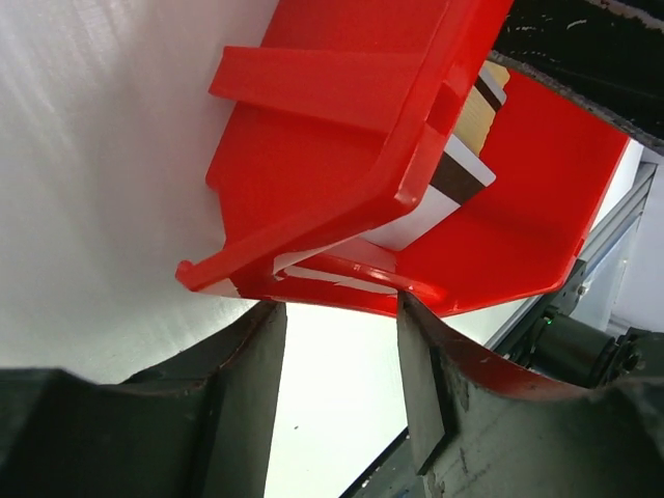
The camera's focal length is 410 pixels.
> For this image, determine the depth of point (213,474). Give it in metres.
Approximately 0.071 metres.
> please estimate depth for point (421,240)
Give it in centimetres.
Approximately 18.2 centimetres.
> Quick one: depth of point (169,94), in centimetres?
Approximately 10.9 centimetres.
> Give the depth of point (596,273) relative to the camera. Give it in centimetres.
Approximately 50.3 centimetres.
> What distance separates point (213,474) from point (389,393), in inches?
Approximately 8.1 inches.
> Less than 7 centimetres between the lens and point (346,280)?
No.
